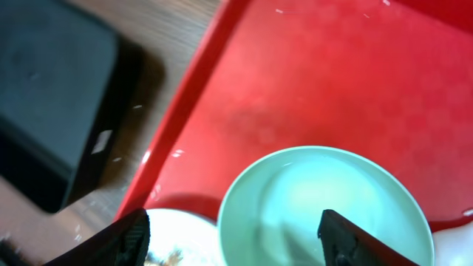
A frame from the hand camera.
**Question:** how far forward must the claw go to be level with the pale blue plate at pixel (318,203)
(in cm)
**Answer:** 7.0 cm from the fingertips.

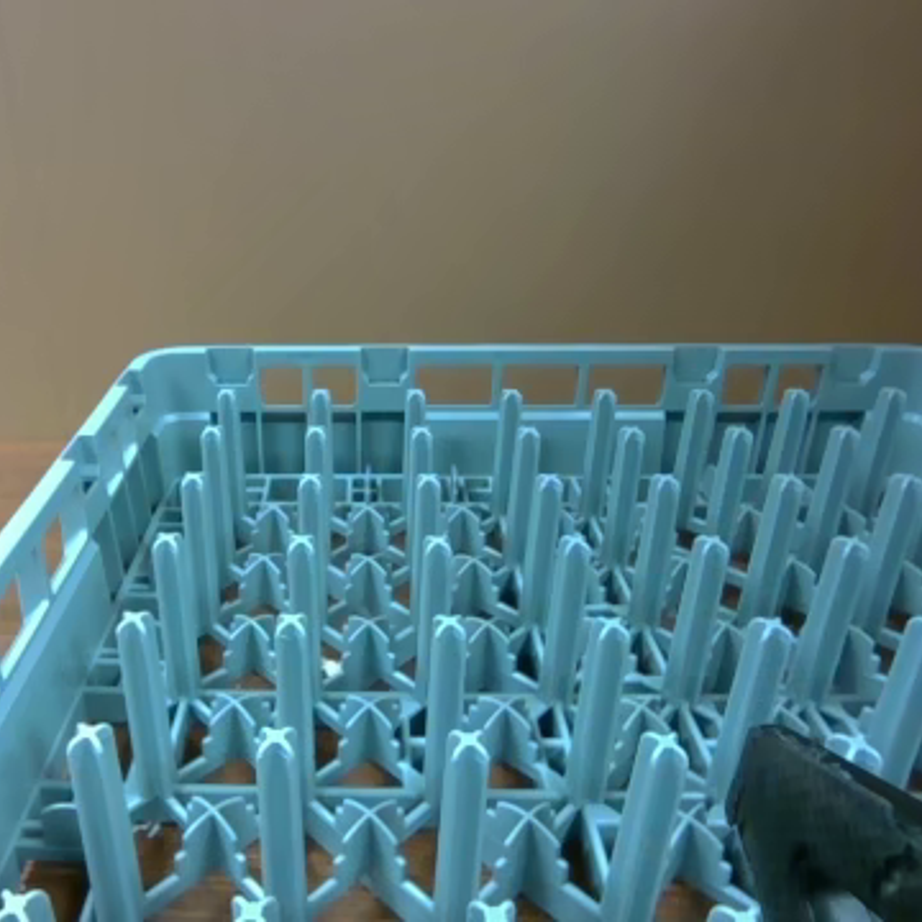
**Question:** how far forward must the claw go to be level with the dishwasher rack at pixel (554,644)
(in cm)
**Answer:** 21.6 cm from the fingertips.

